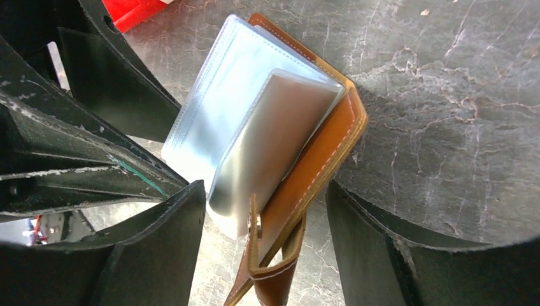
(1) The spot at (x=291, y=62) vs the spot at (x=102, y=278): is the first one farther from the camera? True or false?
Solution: True.
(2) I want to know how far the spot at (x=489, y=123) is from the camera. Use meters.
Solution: 0.115 metres.
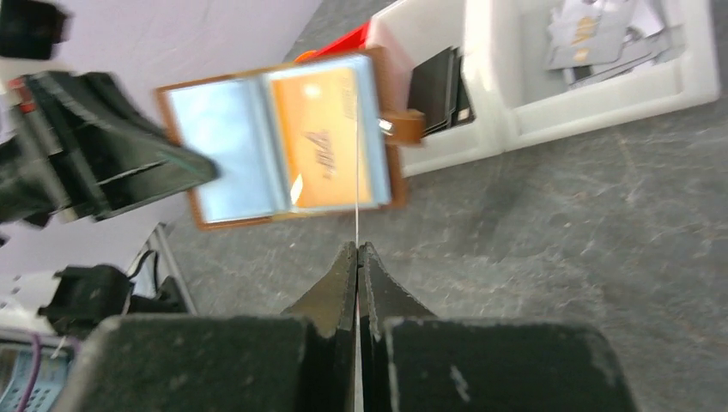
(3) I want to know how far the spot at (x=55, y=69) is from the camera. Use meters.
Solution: 0.267 metres.
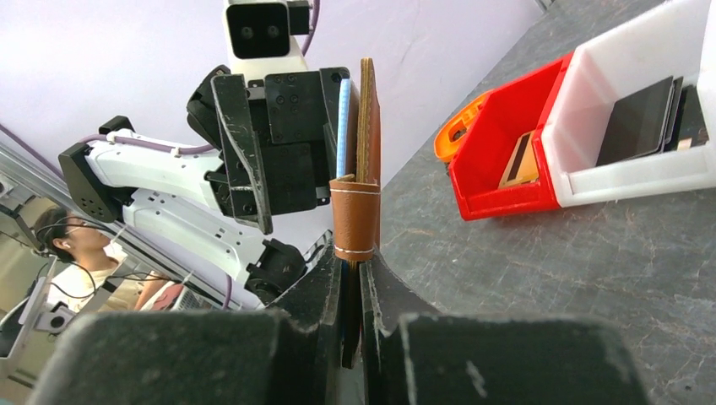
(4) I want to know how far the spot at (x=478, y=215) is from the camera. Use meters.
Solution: 0.414 metres.
